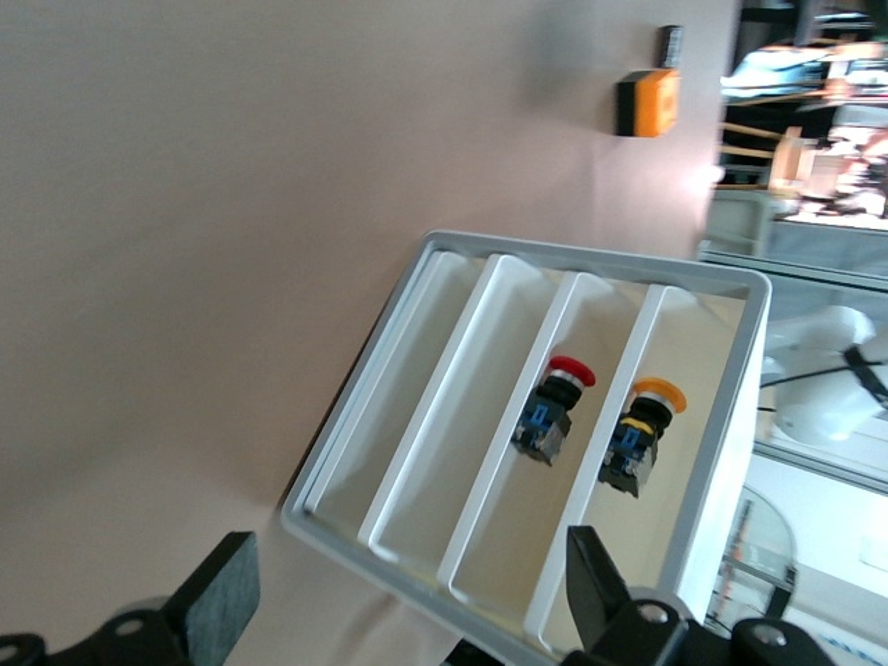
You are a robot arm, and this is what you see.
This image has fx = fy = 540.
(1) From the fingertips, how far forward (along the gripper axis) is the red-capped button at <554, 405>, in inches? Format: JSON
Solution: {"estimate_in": 9.0}
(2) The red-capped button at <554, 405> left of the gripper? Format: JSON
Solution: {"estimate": false}
